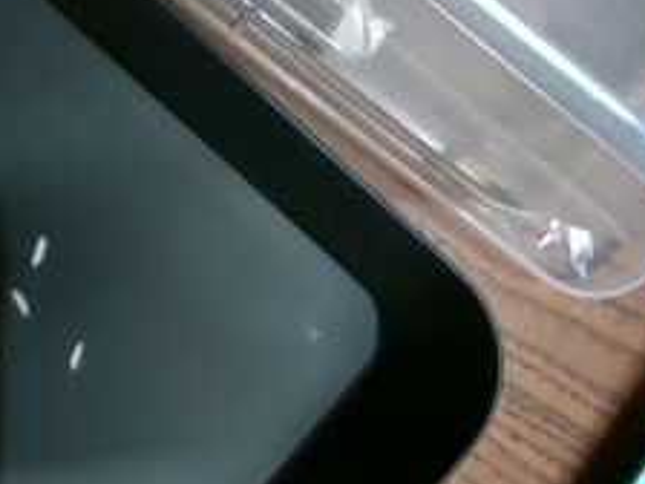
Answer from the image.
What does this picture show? A dark tray-like object with a few small white grain-like pieces on it sits on a wood-grain surface beside a clear plastic container holding some small shiny bits.
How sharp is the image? It is rather soft and blurry, with little fine detail.
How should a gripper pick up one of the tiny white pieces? Pinch it gently with fine tips, since it is small and thin and could slip or break.
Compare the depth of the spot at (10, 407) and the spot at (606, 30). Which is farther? spot at (606, 30)
